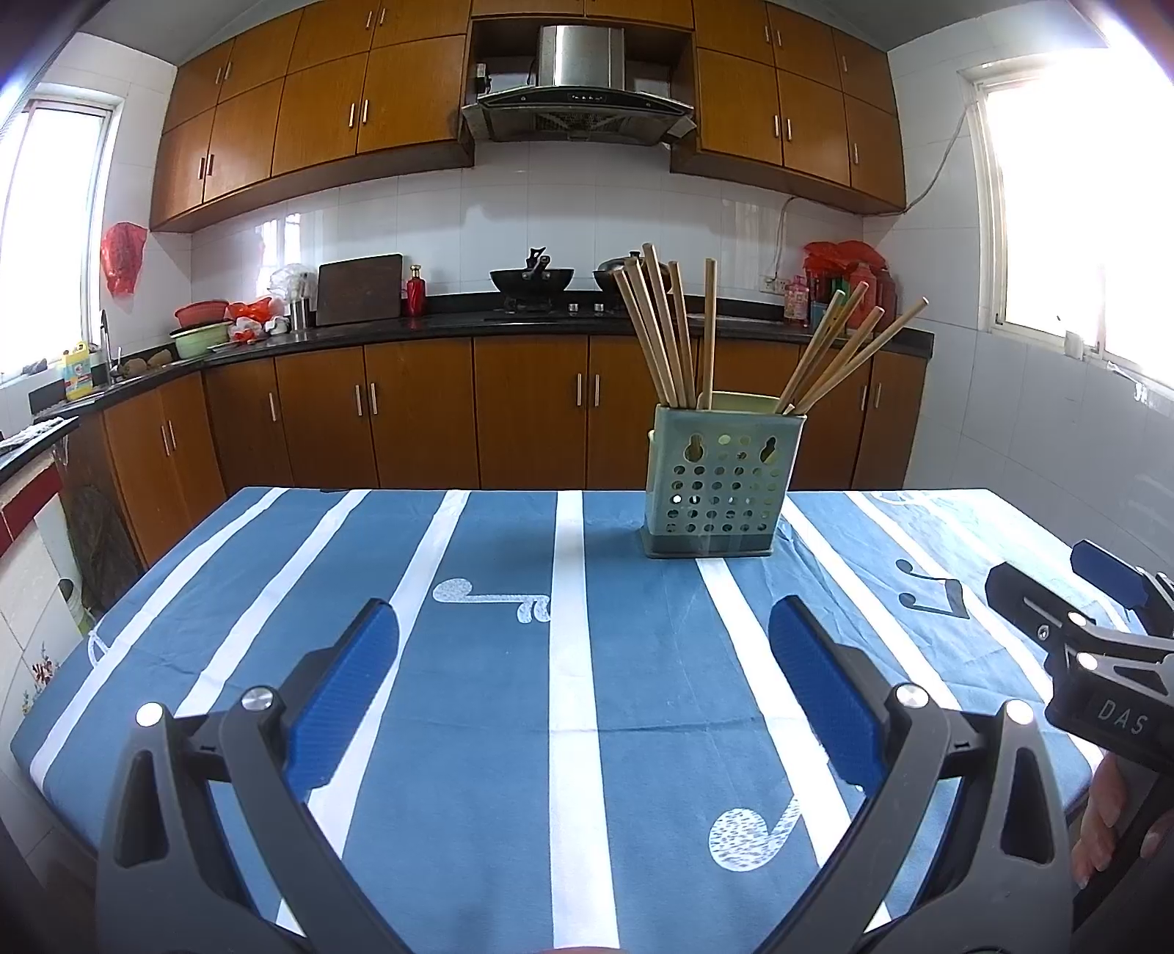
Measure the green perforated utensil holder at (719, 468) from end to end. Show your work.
Real span ≈ 15.5 cm
Edges: (716, 555), (730, 392)
Span in the image = √((730 - 716)² + (555 - 392)²) = 164 px
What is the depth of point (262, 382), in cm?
133.1
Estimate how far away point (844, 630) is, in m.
0.307
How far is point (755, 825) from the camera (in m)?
0.170
